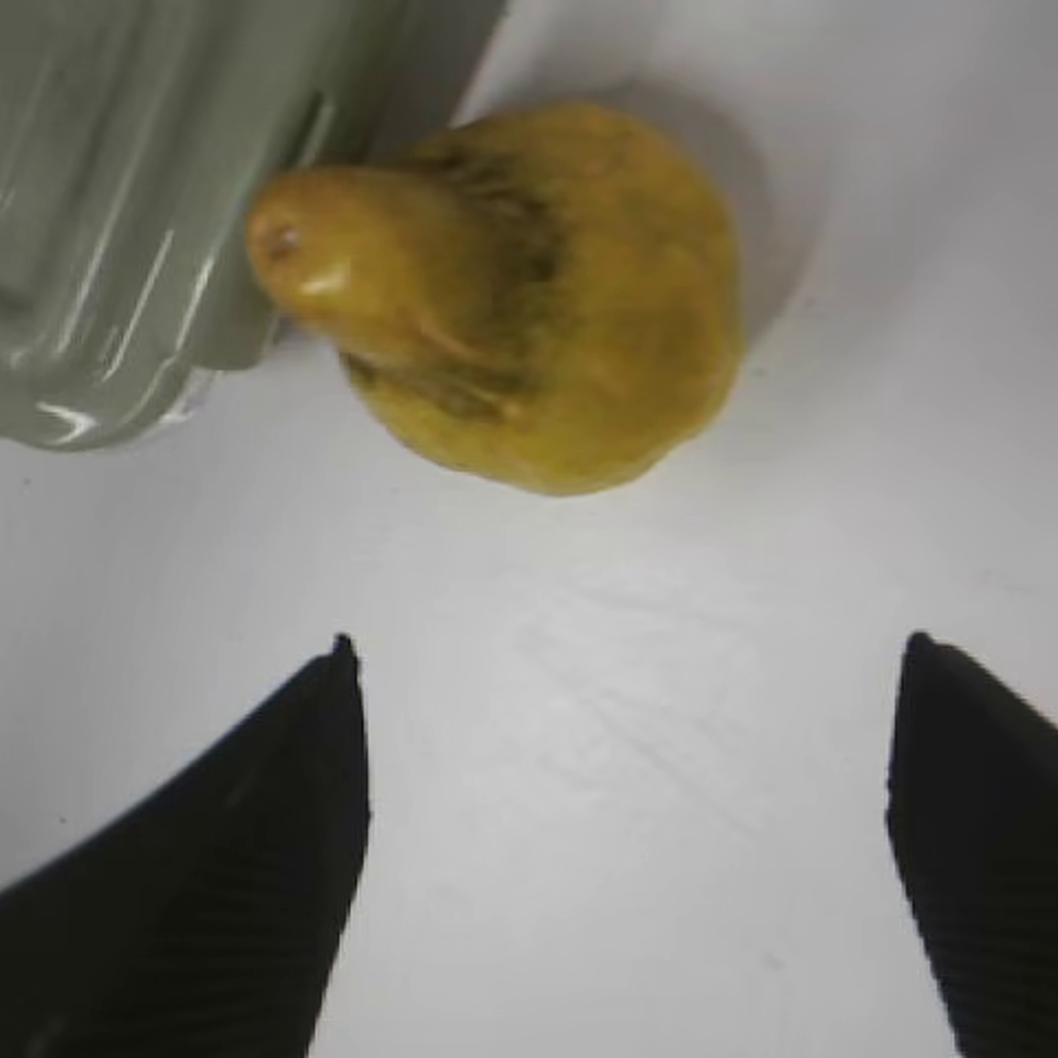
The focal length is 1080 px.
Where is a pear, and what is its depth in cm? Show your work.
Location: (545, 287)
Opposite edges: (459, 129), (564, 494)
Span in the image = sqrt((564 - 459)^2 + (494 - 129)^2) = 380 px
Physical span ≈ 6.3 cm
Distance = focal length * physical span / span in the image = 1080 * 6.3 / 380 = 17.9 cm
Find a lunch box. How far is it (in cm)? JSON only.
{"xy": [126, 199], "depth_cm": 18.3}
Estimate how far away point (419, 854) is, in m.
0.257
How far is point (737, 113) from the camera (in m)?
0.213
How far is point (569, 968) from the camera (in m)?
0.254
